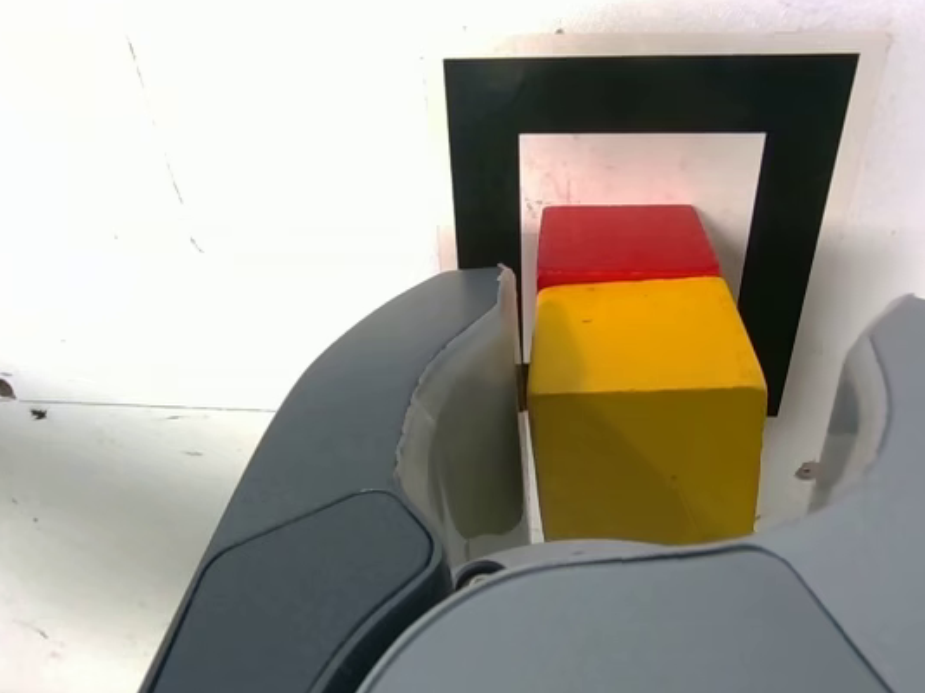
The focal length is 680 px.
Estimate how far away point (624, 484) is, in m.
0.124
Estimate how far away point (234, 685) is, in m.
0.059
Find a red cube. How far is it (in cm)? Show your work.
Position in the image: (589, 245)
Opposite edges: (539, 249), (705, 235)
Apparent size = sqrt((705 - 539)^2 + (249 - 235)^2) = 167 px
Actual size: about 4.0 cm
Depth = focal length * actual size / apparent size = 680 * 4.0 / 167 = 16.3 cm
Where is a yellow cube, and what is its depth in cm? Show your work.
Position in the image: (646, 383)
Opposite edges: (529, 410), (764, 410)
Apparent size = 764 - 529 = 235 px
Actual size: about 4.1 cm
Depth = focal length * actual size / apparent size = 680 * 4.1 / 235 = 11.9 cm
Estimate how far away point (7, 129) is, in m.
0.183
